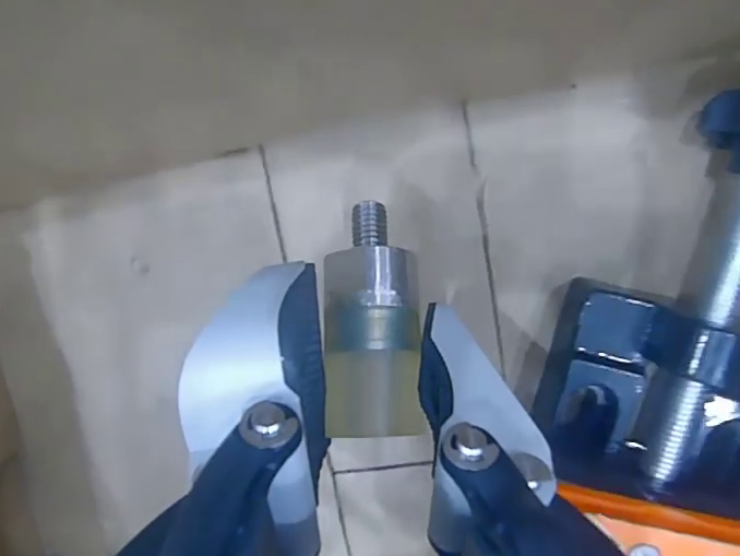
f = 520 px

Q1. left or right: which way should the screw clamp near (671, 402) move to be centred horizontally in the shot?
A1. left

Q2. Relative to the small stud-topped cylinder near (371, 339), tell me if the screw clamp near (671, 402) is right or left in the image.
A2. right

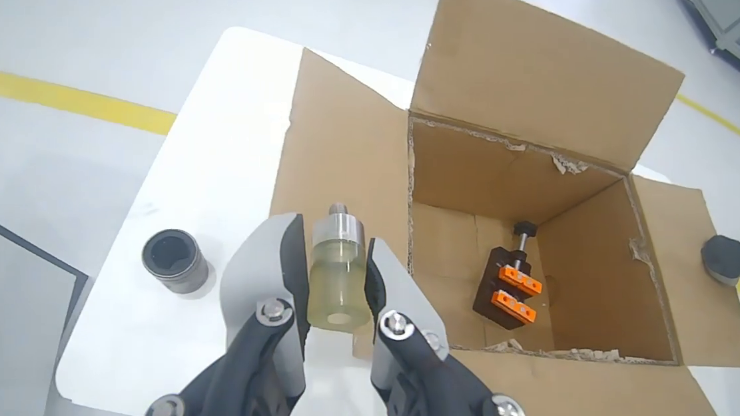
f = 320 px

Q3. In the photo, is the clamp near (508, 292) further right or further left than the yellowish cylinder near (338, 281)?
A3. right

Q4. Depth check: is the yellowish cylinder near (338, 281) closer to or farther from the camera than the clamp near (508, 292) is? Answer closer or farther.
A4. closer

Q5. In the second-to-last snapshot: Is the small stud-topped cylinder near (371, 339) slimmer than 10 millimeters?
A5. no

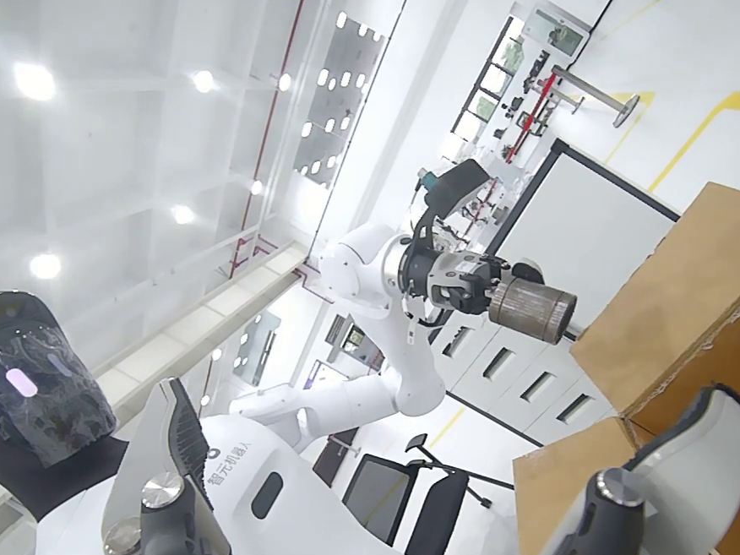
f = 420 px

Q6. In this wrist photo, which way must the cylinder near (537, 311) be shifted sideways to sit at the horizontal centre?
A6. left

